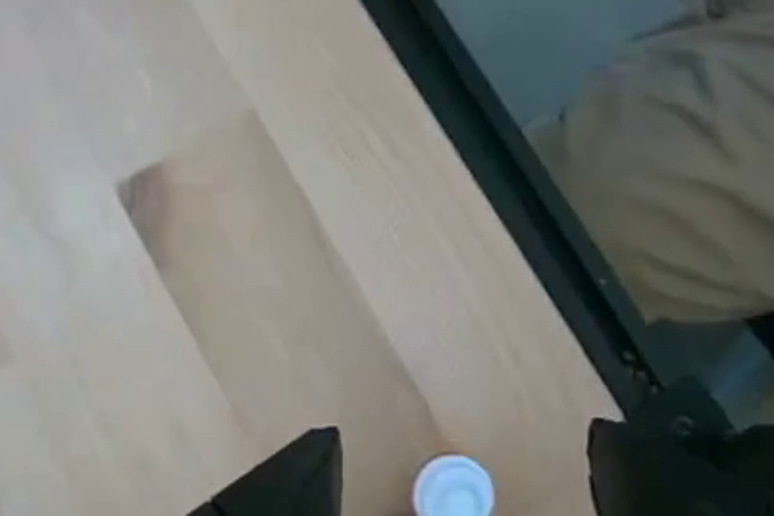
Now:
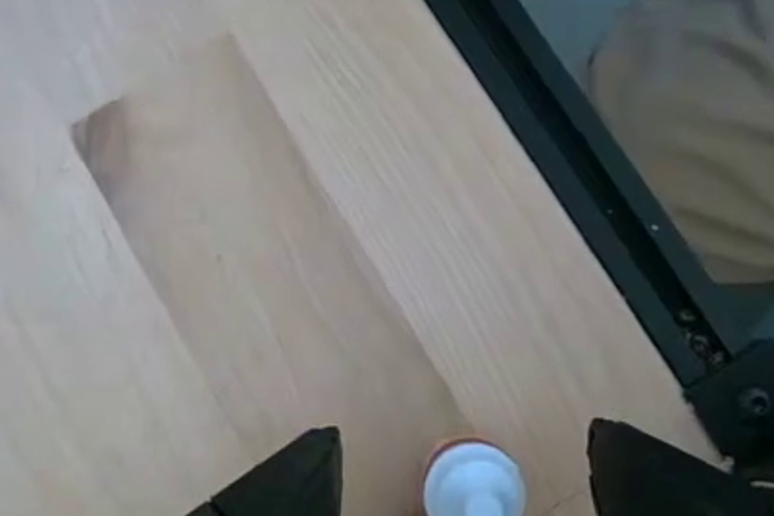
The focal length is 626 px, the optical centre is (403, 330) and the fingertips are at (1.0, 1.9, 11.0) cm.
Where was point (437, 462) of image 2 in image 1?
[424, 469]
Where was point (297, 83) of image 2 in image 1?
[309, 152]
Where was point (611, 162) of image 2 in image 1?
[567, 227]
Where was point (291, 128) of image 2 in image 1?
[304, 189]
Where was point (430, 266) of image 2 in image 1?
[417, 308]
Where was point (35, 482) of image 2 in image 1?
[78, 487]
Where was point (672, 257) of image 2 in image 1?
[617, 307]
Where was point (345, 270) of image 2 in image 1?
[347, 310]
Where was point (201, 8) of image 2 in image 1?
[231, 88]
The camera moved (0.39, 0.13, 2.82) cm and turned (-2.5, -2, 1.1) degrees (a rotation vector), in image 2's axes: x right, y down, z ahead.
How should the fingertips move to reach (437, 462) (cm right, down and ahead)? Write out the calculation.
Match in image 1: (424, 469)
Lens distortion: small
With the camera's turn undone = (424, 469) rotated by (2.5, 2, -1.1) degrees = (448, 440)
Shift in y = 440 - 462 = -22 px
Pixels from centre = 440 - 330 = 110 px
Depth = (focal length * move down - pixels from centre * move ahead) / shift = (626 * 0.13 - 110 * 2.82) / (-22) = (81.38 - 310.2) / (-22) = -228.82 / (-22) = 10.4 cm
Right of the camera = (x - centre x) * depth / focal length = (437 - 403) * 10.4 / 626 = 0.6 cm
Down from the camera = (y - centre y) * depth / focal length = (462 - 330) * 10.4 / 626 = 2.2 cm
From the fingertips = (right, down, depth) - fingertips = (0.6, 2.2, 10.4) - (1.0, 1.9, 11.0) = (-0.4, 0.3, -0.6) cm
Between the fingers? yes
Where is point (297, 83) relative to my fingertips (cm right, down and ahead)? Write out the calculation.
Match in image 1: (309, 152)
Lens distortion: small
With the camera's turn undone = (309, 152) rotated by (2.5, 2, -1.1) degrees = (326, 125)
Shift in y = 125 - 83 = 42 px
Pixels from centre = 125 - 330 = -205 px
Depth = (focal length * move down - pixels from centre * move ahead) / shift = (626 * 0.13 - (-205) * 2.82) / 42 = (81.38 - (-578.1)) / 42 = 659.48 / 42 = 15.7 cm
Right of the camera = (x - centre x) * depth / focal length = (297 - 403) * 15.7 / 626 = -2.7 cm
Down from the camera = (y - centre y) * depth / focal length = (83 - 330) * 15.7 / 626 = -6.2 cm
From the fingertips = (right, down, depth) - fingertips = (-2.7, -6.2, 15.7) - (1.0, 1.9, 11.0) = (-3.7, -8.1, 4.7) cm
Between the fingers? no
